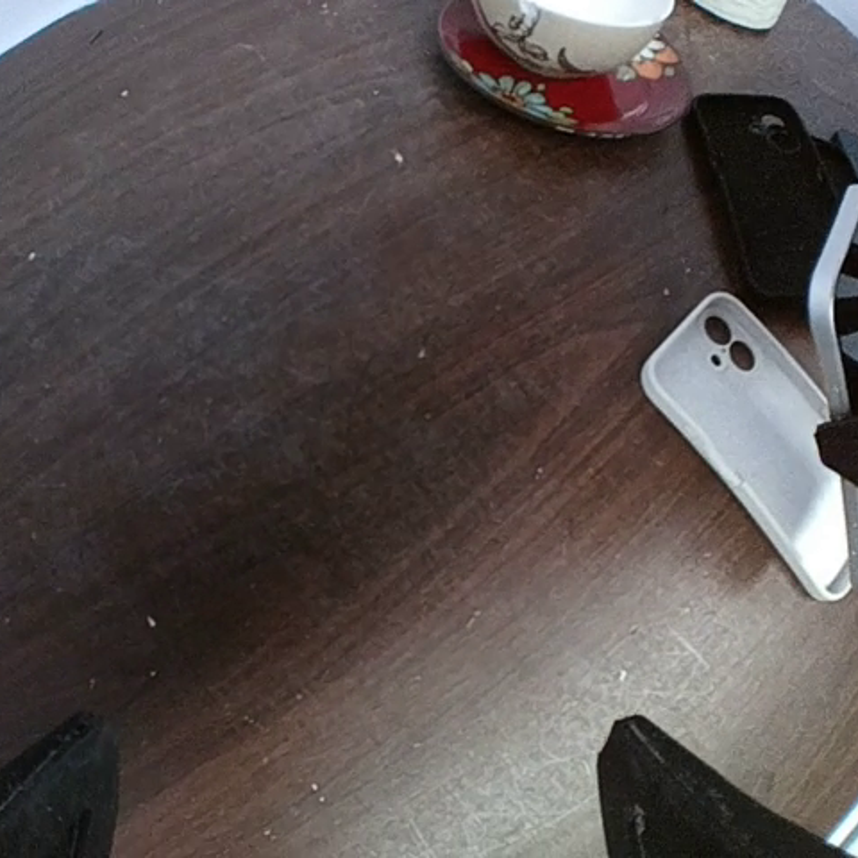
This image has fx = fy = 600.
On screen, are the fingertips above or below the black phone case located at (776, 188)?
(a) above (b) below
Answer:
(b) below
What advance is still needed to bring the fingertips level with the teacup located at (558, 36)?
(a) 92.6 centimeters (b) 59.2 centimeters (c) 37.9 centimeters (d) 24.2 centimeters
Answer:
(d) 24.2 centimeters
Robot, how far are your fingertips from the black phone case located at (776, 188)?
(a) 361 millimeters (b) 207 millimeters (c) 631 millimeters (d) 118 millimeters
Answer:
(a) 361 millimeters
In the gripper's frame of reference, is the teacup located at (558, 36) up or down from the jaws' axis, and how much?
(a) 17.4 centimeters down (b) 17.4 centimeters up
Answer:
(b) 17.4 centimeters up
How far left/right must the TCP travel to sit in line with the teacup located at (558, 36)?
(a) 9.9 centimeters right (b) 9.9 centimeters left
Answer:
(a) 9.9 centimeters right
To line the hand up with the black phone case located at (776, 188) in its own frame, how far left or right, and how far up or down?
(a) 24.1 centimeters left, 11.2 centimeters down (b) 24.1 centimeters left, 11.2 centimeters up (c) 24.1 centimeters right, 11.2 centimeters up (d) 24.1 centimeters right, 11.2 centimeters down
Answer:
(c) 24.1 centimeters right, 11.2 centimeters up
